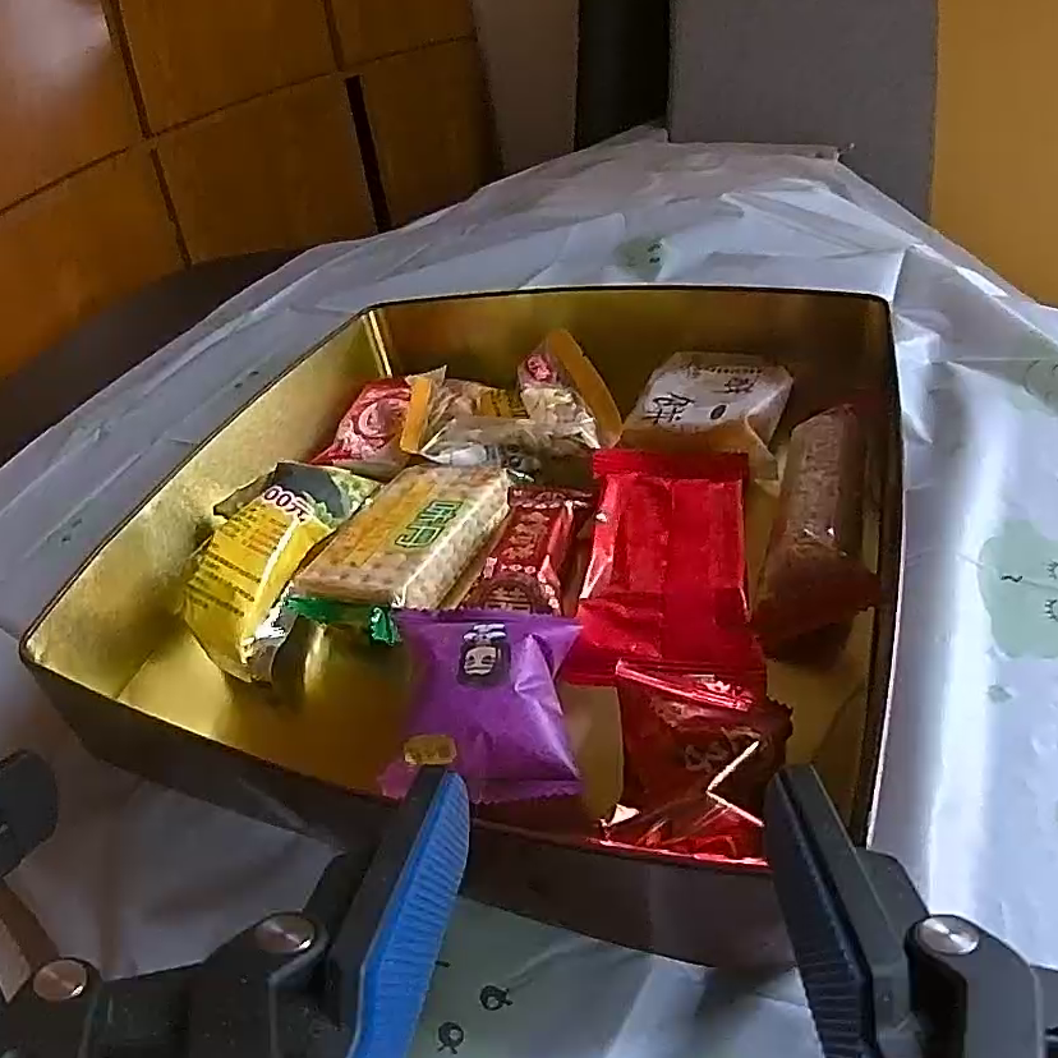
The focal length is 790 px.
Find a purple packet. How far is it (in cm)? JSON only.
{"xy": [490, 699], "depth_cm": 20.2}
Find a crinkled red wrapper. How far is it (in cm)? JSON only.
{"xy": [697, 757], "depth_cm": 18.9}
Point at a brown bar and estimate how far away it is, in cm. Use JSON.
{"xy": [818, 514], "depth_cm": 25.7}
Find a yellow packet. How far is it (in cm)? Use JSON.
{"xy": [247, 565], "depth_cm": 26.5}
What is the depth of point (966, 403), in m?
0.349
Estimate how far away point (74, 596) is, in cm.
24.7
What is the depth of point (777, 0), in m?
0.828
